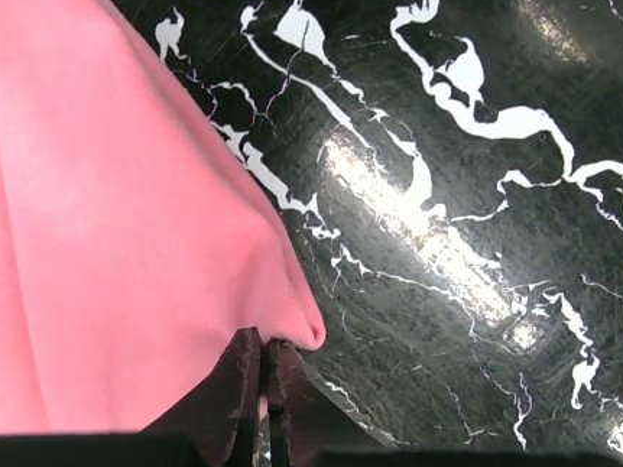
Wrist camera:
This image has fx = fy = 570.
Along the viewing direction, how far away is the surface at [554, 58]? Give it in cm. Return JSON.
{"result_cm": 21.6}
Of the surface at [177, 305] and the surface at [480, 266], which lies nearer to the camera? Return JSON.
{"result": "surface at [177, 305]"}
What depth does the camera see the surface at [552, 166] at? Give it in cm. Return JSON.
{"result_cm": 22.1}
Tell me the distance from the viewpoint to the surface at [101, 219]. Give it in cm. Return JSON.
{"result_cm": 18.5}
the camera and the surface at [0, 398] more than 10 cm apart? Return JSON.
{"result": true}
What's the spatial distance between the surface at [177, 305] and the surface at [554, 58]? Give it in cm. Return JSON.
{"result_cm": 16.2}
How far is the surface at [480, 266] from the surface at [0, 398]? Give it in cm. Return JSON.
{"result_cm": 19.5}
